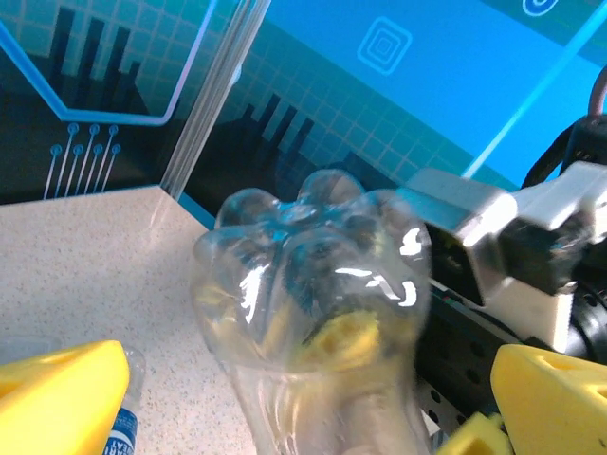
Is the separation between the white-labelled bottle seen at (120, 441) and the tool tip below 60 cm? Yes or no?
Yes

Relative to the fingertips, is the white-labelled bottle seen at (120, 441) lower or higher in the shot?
Lower

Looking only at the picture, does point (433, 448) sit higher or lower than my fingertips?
Lower

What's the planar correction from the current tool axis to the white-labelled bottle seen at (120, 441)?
16.5 cm to the left; 24.3 cm down

